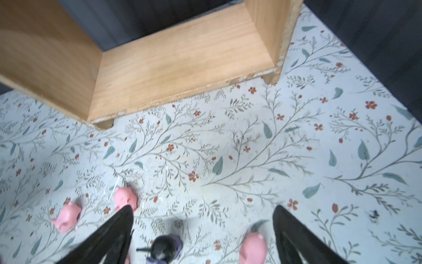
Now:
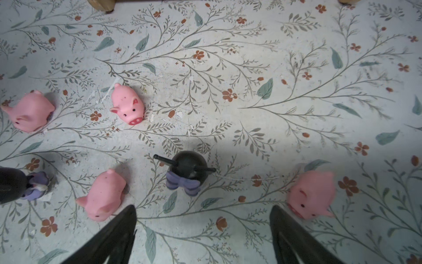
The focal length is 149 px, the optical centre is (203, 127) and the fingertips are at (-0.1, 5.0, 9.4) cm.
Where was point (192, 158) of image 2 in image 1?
[164, 242]
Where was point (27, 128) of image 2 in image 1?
[65, 229]
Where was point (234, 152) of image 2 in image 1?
[200, 223]
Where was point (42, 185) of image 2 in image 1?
out of view
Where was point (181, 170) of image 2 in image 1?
[155, 254]
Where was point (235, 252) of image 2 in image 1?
out of view
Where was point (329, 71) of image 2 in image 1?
[262, 141]
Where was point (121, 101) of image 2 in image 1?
[120, 201]
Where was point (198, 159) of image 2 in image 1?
[168, 241]
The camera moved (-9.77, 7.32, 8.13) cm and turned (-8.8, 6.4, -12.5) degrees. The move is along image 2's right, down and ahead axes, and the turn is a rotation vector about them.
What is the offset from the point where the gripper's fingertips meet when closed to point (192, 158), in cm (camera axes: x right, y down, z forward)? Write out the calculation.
Same point in image 1: (164, 242)
Lens distortion: small
Corrected for the turn = (164, 242) rotated by (8.8, -6.4, 12.5) degrees = (130, 201)
Parallax in x = 130 - 192 = -62 px
Pixels from centre = 130 - 203 = -73 px
Depth = (focal length × move right - pixels from centre × move ahead) / parallax = (149 × (-9.77) - (-73) × 8.13) / (-62) = (-1455.73 - (-593.49)) / (-62) = -862.24 / (-62) = 13.9 cm
Right of the camera ≈ -1.0 cm
Down from the camera ≈ 2.7 cm
Offset = (right, down, depth) - fingertips = (-1.0, 2.7, 13.9) - (-0.1, 5.0, 9.4) = (-0.9, -2.3, 4.5) cm
Between the fingers? no
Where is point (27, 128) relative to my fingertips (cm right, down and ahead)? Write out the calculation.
Same point in image 1: (65, 229)
Lens distortion: small, but non-square pixels can throw off triangulation
Estimated depth ≈ 18.2 cm
Right of the camera ≈ -21.6 cm
Down from the camera ≈ 0.0 cm
Offset = (right, down, depth) - fingertips = (-21.6, 0.0, 18.2) - (-0.1, 5.0, 9.4) = (-21.5, -5.0, 8.8) cm
Between the fingers? no
